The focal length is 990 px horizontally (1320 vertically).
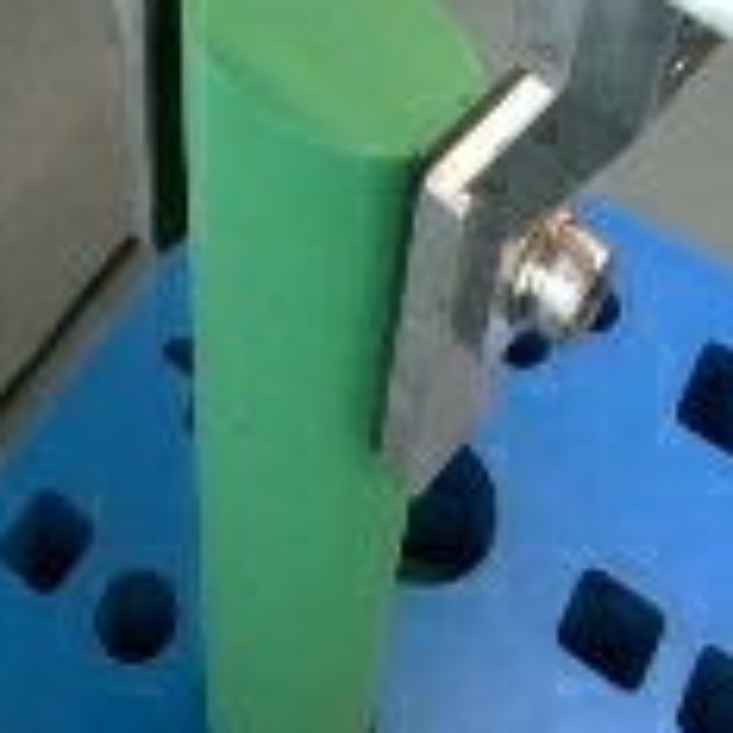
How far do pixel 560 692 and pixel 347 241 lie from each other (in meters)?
0.148

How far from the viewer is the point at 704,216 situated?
427 millimetres

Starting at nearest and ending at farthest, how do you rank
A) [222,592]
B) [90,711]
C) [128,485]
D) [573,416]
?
[222,592] < [90,711] < [128,485] < [573,416]

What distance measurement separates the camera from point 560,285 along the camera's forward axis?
119 millimetres

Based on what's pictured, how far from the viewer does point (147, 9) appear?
136mm

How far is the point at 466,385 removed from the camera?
0.139 m

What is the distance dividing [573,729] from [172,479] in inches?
4.71

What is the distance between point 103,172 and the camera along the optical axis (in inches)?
15.31

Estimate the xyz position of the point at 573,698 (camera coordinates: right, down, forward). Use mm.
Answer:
(52, 63, 249)

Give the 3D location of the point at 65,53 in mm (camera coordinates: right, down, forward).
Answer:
(-117, -92, 381)

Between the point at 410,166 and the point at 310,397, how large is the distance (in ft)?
0.119

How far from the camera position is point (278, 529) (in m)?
0.168

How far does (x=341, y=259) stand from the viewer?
135mm

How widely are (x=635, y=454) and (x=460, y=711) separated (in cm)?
8.5

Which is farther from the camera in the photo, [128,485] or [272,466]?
[128,485]

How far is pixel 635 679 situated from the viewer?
0.279m

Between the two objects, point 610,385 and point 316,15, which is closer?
point 316,15

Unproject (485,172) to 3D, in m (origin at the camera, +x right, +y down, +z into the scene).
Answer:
(0.013, -0.016, 0.116)

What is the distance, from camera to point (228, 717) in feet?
0.689

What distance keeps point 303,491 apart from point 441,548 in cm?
16.5

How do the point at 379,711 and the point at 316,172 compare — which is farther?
the point at 379,711

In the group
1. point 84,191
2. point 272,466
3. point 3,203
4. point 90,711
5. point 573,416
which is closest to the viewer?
point 272,466

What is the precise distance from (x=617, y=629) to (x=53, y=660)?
0.154 meters
